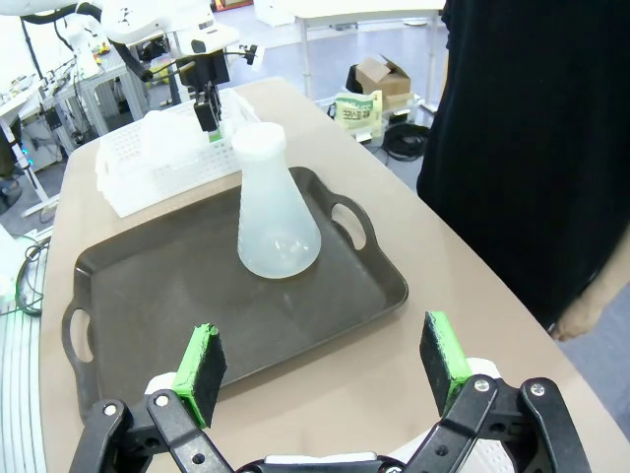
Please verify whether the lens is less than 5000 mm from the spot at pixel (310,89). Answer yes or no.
yes
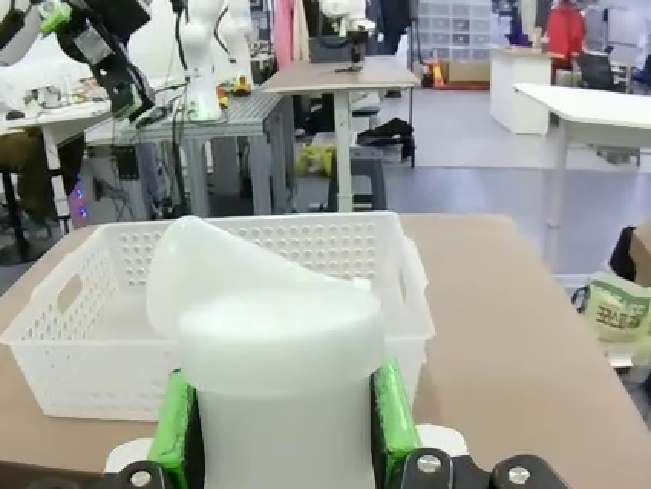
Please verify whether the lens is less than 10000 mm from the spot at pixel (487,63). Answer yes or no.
yes
